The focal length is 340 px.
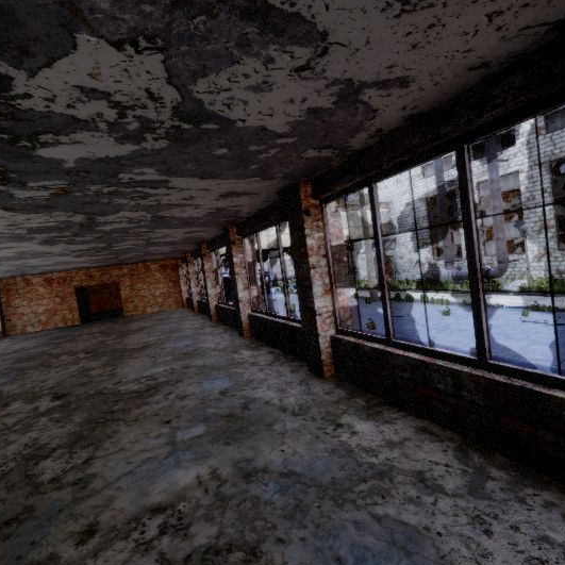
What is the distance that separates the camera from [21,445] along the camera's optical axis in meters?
4.57

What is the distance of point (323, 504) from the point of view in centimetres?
274

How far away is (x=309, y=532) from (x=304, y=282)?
12.1 feet

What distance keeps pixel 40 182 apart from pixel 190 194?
1.96m

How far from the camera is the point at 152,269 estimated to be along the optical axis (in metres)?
21.9

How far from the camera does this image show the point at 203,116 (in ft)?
8.89

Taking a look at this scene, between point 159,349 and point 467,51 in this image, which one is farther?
point 159,349

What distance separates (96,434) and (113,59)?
15.0 ft

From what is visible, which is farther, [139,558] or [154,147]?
[154,147]

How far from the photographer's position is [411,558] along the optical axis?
218 centimetres

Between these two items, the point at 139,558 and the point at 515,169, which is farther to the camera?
the point at 515,169

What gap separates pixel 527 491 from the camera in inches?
103

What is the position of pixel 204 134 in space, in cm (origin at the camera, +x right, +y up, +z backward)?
(-71, 134, -306)

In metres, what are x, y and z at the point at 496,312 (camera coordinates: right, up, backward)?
(8.85, -1.23, -14.21)

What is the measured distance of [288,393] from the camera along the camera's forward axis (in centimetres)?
518

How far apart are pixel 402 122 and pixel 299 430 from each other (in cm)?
354

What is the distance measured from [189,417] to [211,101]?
4.01 m

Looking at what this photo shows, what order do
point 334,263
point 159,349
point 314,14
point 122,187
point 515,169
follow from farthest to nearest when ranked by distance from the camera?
point 515,169 > point 159,349 > point 334,263 > point 122,187 > point 314,14

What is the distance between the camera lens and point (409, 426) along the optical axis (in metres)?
3.78

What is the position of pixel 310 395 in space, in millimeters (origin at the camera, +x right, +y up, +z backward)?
(399, -1644, -4990)

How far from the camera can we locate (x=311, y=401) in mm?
4764

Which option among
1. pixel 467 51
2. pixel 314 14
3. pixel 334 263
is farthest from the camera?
pixel 334 263

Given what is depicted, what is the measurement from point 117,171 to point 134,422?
11.2ft
